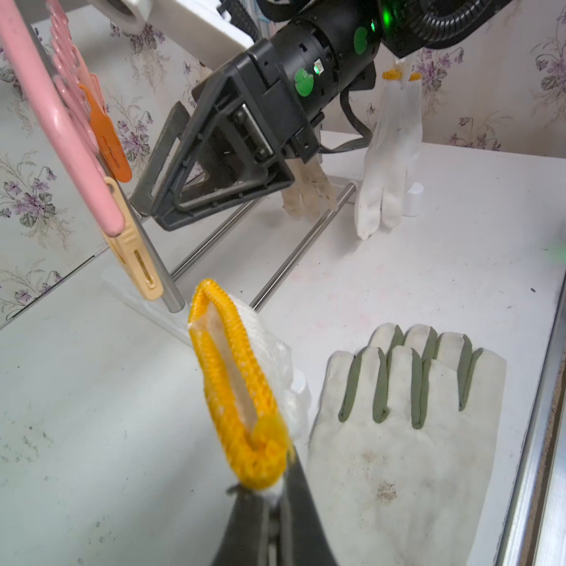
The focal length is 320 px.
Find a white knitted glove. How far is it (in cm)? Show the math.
Location: (399, 474)
Edges: (312, 435), (492, 461)
Size in the image = sqrt((492 - 312)**2 + (461 - 435)**2) = 182 px
True size ~ 16.4 cm
Distance = focal length * true size / size in the image = 320 * 16.4 / 182 = 28.8 cm
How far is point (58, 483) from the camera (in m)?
0.352
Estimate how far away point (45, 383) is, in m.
0.449
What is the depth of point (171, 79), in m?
0.709
